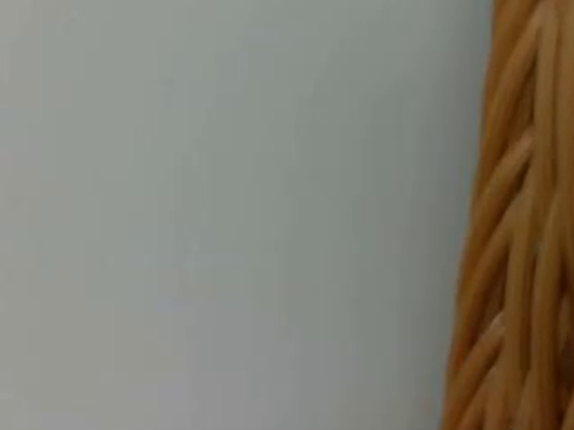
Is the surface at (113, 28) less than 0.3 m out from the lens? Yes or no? Yes.
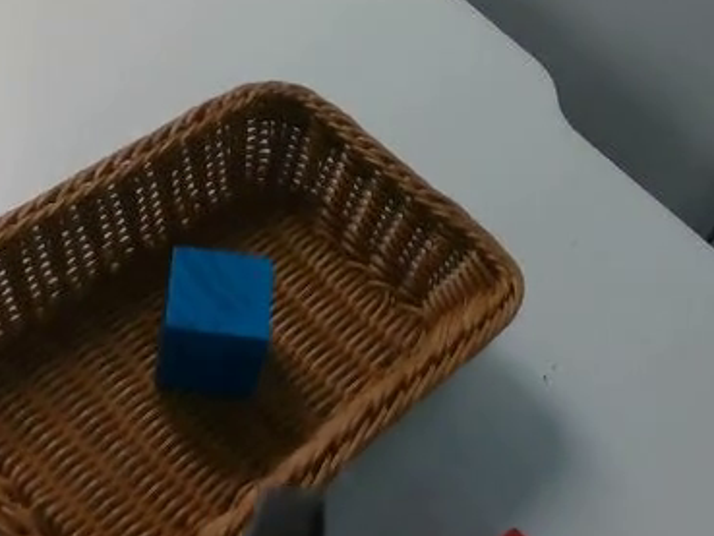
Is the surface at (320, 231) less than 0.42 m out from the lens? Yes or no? No.
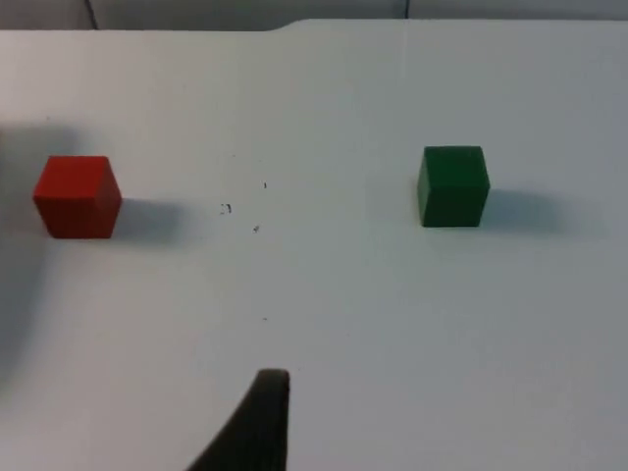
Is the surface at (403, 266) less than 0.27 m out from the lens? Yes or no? No.
